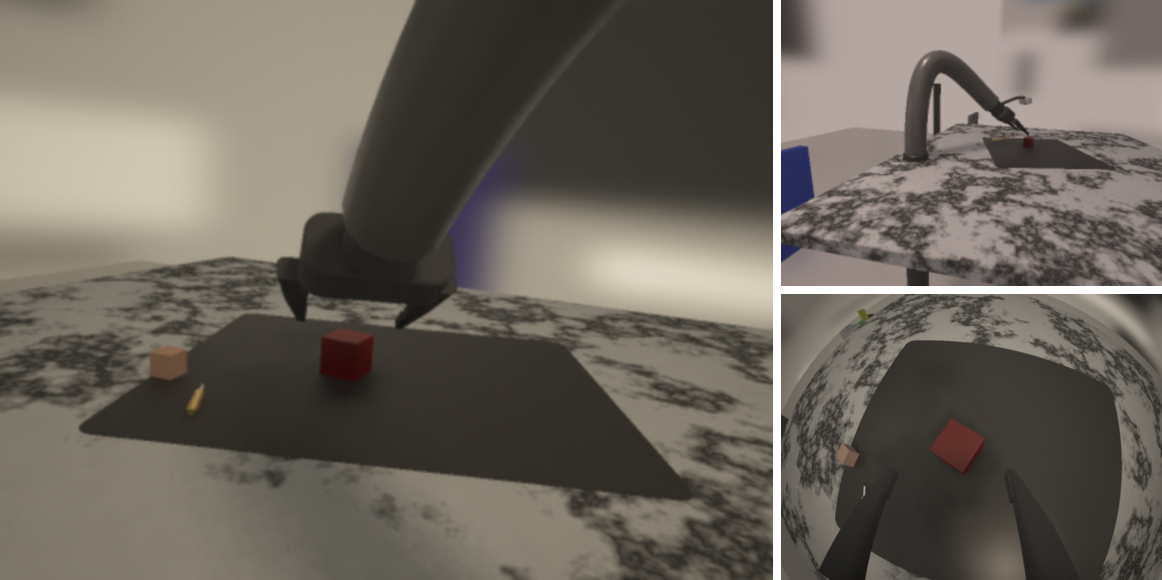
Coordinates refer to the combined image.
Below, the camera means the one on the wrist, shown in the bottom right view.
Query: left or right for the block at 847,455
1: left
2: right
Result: 1
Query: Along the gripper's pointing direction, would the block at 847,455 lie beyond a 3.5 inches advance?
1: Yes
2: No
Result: 2
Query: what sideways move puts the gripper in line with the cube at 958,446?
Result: Right: 0.2 inches.
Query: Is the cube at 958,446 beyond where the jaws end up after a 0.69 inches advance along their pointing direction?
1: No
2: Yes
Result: 2
